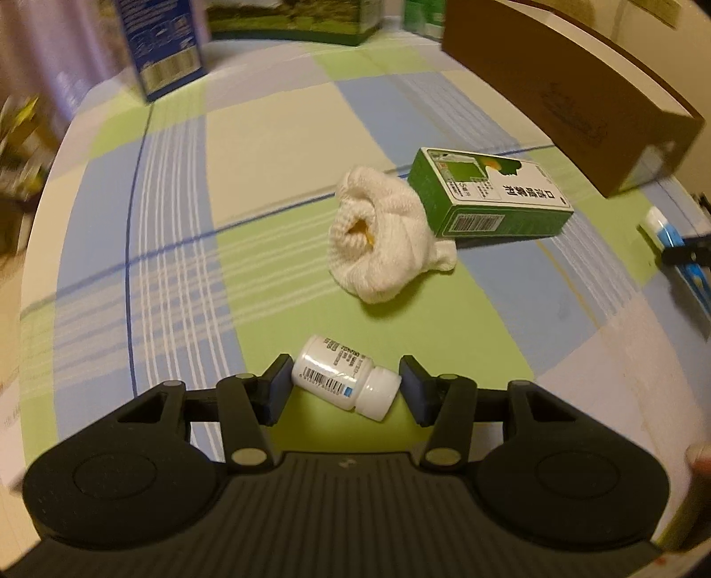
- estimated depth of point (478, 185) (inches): 7.4
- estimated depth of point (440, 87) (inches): 13.1
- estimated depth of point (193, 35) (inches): 11.5
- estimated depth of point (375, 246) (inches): 6.1
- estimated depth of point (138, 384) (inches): 6.3
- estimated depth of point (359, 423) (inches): 6.1
